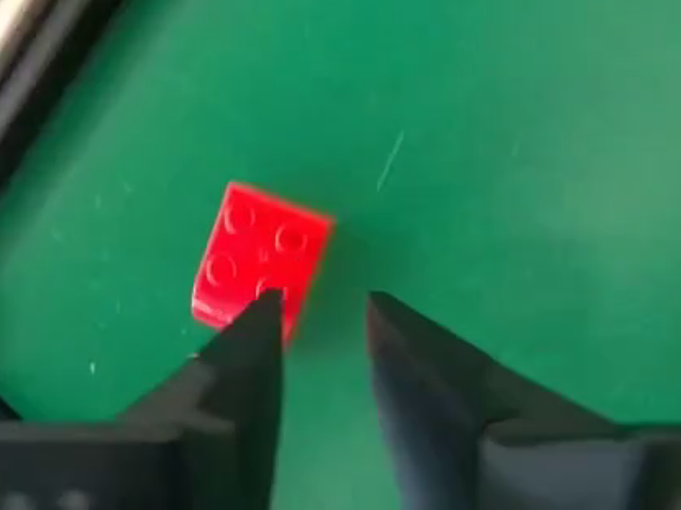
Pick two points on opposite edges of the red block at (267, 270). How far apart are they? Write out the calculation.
Actual size ≈ 3.4 cm
Edge pixels: (206, 246), (309, 286)
Size in the image = sqrt((309 - 206)^2 + (286 - 246)^2) = 110 px
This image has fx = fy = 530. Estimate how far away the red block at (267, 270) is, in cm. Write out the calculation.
Distance from the camera = focal length * actual size / size in the image = 530 * 3.4 / 110 = 16.4 cm
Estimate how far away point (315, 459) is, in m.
0.182
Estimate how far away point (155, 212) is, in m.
0.193
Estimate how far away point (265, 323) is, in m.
0.087
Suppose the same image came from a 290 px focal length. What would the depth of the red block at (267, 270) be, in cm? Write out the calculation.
Distance from the camera = focal length * actual size / size in the image = 290 * 3.4 / 110 = 9.0 cm
